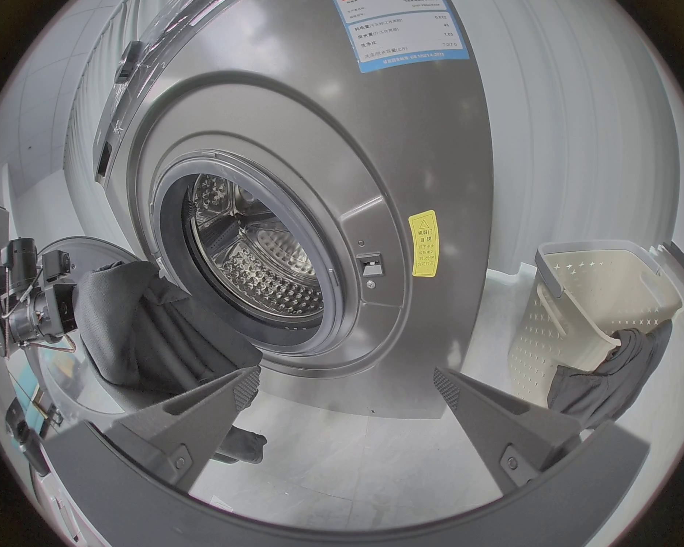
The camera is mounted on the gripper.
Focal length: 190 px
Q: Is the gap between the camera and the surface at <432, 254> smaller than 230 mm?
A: yes
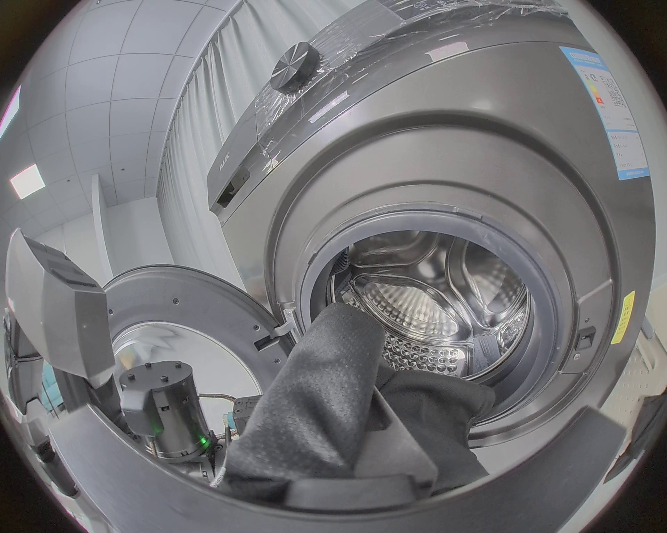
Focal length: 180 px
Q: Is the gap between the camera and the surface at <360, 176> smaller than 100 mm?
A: no
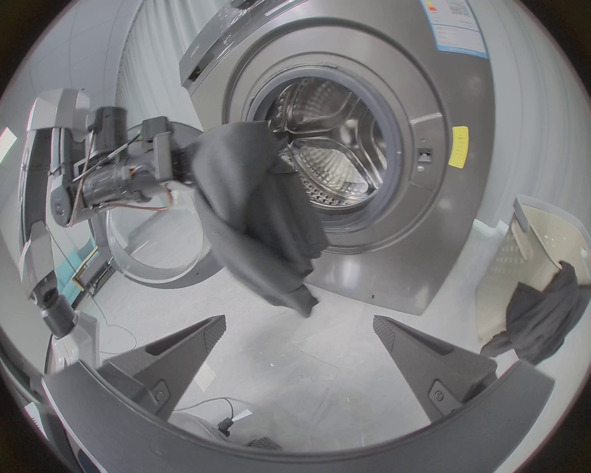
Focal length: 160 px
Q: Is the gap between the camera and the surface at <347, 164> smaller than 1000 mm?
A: yes
